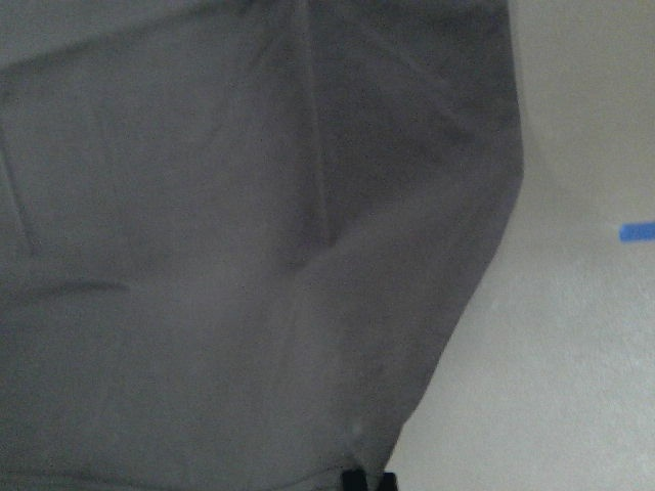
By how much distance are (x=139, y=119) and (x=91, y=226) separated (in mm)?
89

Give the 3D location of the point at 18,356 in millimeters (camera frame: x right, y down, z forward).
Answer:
(-239, 87, 364)

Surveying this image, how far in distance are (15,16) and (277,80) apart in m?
0.21

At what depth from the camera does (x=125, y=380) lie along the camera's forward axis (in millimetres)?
353

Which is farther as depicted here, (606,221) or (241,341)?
(241,341)

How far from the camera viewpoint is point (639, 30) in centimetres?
23.4

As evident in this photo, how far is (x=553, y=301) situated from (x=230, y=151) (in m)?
0.22

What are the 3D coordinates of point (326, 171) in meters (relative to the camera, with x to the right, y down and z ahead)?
(-0.001, -0.045, 0.294)

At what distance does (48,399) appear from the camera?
36.3 cm

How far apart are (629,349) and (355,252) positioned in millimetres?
167

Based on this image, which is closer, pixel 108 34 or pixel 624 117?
pixel 624 117

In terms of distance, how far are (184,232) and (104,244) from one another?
6.7 cm

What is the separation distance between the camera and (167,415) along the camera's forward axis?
34.6 cm

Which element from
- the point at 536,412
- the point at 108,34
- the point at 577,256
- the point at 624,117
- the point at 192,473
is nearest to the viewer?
the point at 624,117

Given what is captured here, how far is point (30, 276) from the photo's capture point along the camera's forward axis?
1.178 ft

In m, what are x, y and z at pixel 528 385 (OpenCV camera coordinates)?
(0.124, 0.088, 0.295)

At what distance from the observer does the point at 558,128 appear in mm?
255

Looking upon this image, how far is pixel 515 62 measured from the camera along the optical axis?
0.833ft

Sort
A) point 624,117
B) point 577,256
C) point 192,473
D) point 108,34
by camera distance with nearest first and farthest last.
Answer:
1. point 624,117
2. point 577,256
3. point 108,34
4. point 192,473

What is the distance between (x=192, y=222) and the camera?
33.1cm

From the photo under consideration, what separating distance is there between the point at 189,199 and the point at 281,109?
93 mm

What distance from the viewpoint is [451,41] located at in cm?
26.2

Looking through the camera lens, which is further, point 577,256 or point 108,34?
point 108,34
